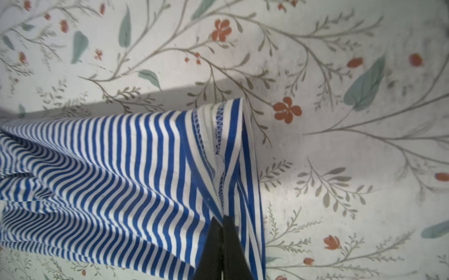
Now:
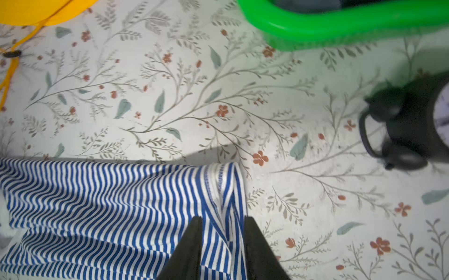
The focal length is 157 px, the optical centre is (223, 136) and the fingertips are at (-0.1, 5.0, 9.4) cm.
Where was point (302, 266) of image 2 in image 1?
[348, 276]
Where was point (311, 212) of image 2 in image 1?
[374, 200]
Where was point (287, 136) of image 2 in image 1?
[341, 67]
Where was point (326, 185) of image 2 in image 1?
[412, 155]
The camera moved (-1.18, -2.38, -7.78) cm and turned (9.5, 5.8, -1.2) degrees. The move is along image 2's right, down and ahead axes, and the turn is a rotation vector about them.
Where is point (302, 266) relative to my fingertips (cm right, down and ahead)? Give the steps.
Match in image 1: (348, 276)
Lens distortion: small
With the camera's turn undone = (348, 276) rotated by (-9.5, -5.8, 1.2) degrees = (340, 320)
Shift in y = 320 − 266 = 54 px
Pixels from centre = 320 − 136 = 184 px
Depth = (focal length × move down − pixels from centre × move ahead) ÷ shift = (157 × (-2.38) − 184 × (-7.78)) ÷ 54 = (-373.66 − (-1431.52)) ÷ 54 = 1057.86 ÷ 54 = 19.6 cm
Right of the camera ≈ 9.9 cm
Down from the camera ≈ 15.3 cm
From the fingertips = (right, down, depth) − fingertips = (9.9, 15.3, 19.6) − (-0.1, 5.0, 9.4) = (10.0, 10.3, 10.2) cm
Between the fingers? no
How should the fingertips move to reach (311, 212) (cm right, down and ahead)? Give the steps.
Match in image 1: (374, 200)
Lens distortion: small
With the camera's turn undone = (374, 200) rotated by (-9.5, -5.8, 1.2) degrees = (355, 228)
Shift in x = 355 − 311 = 44 px
Pixels from centre = 355 − 223 = 132 px
Depth = (focal length × move right − pixels from centre × move ahead) ÷ shift = (157 × (-1.18) − 132 × (-7.78)) ÷ 44 = (-185.26 − (-1026.96)) ÷ 44 = 841.7 ÷ 44 = 19.1 cm
Right of the camera ≈ 10.7 cm
Down from the camera ≈ 8.8 cm
From the fingertips = (right, down, depth) − fingertips = (10.7, 8.8, 19.1) − (-0.1, 5.0, 9.4) = (10.8, 3.8, 9.7) cm
Between the fingers? no
